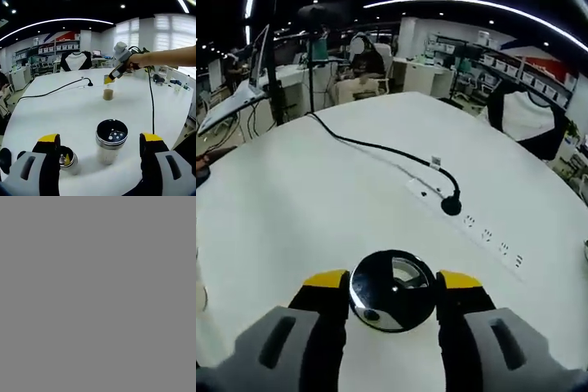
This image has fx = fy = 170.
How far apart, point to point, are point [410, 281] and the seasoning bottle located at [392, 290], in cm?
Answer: 1.3 cm
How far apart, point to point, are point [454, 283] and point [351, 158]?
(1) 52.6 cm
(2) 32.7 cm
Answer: (2)
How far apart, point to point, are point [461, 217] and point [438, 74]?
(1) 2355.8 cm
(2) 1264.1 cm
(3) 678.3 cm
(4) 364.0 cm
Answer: (4)
